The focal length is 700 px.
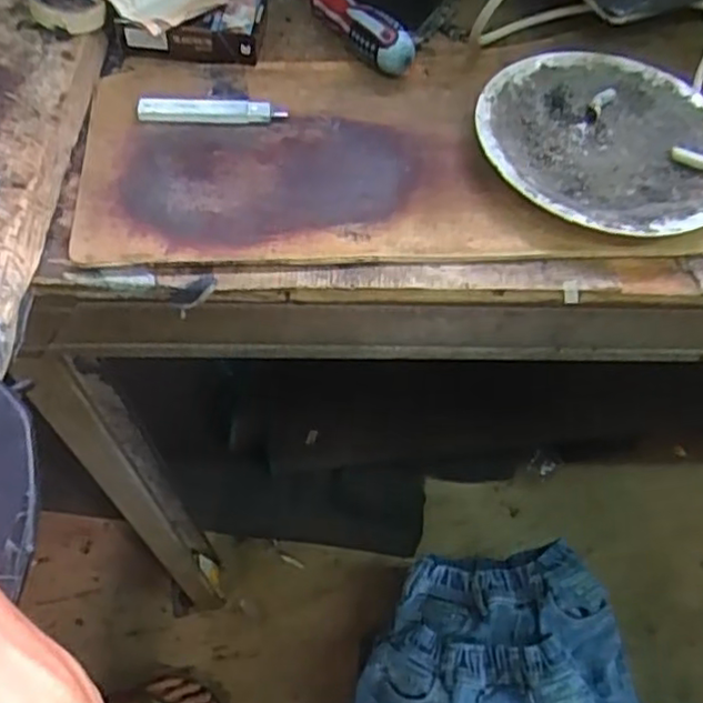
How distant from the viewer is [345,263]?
0.41m

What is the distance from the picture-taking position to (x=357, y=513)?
1.12 meters

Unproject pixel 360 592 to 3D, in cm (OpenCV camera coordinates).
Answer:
(1.5, 37.8, 109.4)

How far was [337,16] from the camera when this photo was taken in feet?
1.67

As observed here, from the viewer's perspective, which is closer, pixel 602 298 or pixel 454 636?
pixel 602 298

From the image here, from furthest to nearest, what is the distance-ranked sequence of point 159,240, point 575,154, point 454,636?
point 454,636, point 575,154, point 159,240

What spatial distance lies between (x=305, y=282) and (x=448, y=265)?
84 millimetres

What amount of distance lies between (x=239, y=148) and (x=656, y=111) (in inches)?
11.37

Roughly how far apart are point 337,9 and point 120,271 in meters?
0.26

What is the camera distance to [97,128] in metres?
0.45

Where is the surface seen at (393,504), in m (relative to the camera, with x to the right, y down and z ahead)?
(0.070, 0.250, 1.136)

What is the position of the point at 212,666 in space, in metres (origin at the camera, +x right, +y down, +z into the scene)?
(-0.204, 0.466, 1.041)

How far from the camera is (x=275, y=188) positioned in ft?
1.42

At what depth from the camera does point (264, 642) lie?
3.464ft

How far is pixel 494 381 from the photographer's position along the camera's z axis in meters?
1.03

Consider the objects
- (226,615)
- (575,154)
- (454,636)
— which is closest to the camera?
(575,154)

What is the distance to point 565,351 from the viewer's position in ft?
1.57

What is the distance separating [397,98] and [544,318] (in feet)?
0.60

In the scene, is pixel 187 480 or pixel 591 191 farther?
pixel 187 480

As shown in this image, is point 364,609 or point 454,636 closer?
point 454,636

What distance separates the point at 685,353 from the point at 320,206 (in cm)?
27.5

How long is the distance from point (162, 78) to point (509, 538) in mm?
914

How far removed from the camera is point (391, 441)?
1.11 meters
